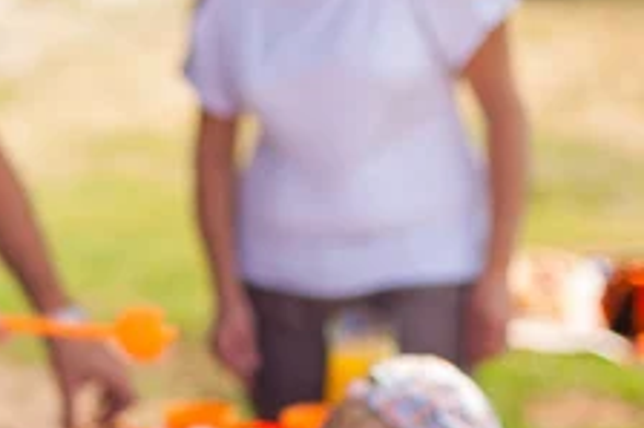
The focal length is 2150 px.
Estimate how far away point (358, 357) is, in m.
4.42
